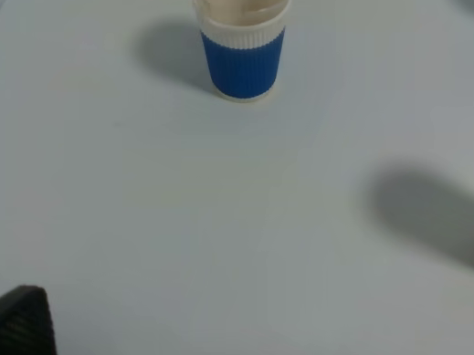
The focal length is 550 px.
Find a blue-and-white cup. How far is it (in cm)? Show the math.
Location: (242, 7)
Edges: (202, 37), (283, 37)
Size in pixels = 283 - 202 = 81 px
True size ≈ 5.9 cm
Distance = focal length · true size / size in pixels = 550 · 5.9 / 81 = 40.1 cm
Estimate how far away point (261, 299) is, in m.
0.341
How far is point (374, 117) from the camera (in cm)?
44.2
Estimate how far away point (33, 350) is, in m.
0.107
